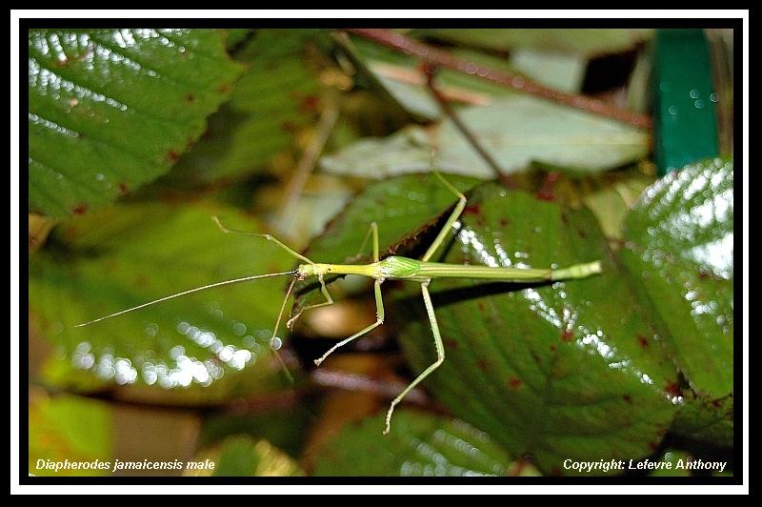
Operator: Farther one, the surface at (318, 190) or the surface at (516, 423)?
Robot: The surface at (318, 190), I'd say.
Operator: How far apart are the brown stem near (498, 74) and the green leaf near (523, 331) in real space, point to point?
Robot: That's roughly 3.7 in.
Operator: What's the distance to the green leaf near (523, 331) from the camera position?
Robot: 8.3 in.
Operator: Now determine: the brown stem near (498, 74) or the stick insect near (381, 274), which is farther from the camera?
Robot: The brown stem is the farther one.
